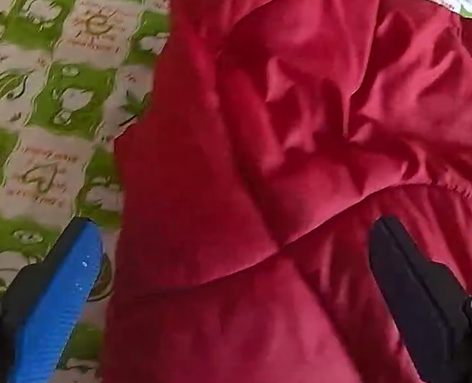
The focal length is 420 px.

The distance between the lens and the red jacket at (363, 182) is 144 millimeters.
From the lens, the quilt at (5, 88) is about 196 millimeters away.
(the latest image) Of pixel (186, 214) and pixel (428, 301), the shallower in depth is pixel (428, 301).
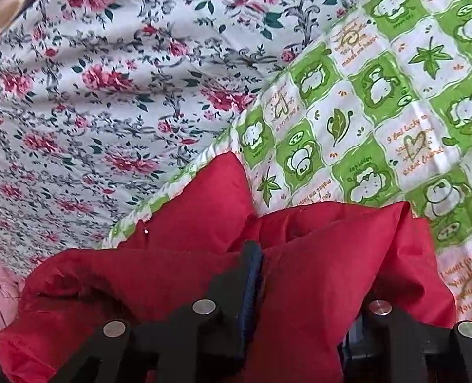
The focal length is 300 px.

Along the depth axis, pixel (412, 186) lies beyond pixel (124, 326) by 73 millimeters.
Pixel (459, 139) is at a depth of 131 millimeters.
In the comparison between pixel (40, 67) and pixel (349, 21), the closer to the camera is pixel (349, 21).
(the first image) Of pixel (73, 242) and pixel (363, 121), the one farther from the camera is pixel (363, 121).
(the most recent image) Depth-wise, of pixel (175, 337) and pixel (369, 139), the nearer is pixel (175, 337).
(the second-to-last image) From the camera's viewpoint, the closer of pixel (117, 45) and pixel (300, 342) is pixel (300, 342).
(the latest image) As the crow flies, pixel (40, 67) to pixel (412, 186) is 348 millimeters.
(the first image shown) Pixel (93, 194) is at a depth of 199 millimeters.
